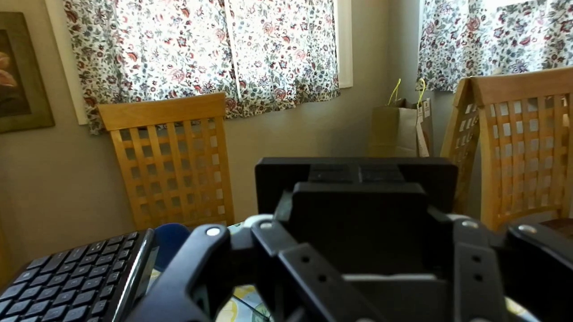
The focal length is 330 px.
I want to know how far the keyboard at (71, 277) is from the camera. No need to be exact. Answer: about 12 in
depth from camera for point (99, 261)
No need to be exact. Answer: about 13 in
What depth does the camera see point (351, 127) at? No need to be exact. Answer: about 71 in
